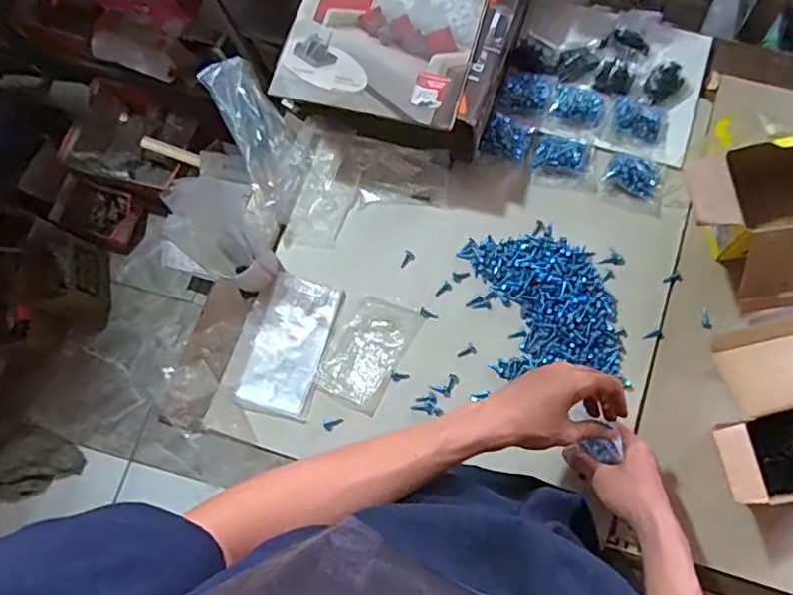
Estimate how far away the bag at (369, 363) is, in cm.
67.5
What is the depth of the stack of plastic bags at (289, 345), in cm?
67.8
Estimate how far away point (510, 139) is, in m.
0.712
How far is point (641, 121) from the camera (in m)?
0.712
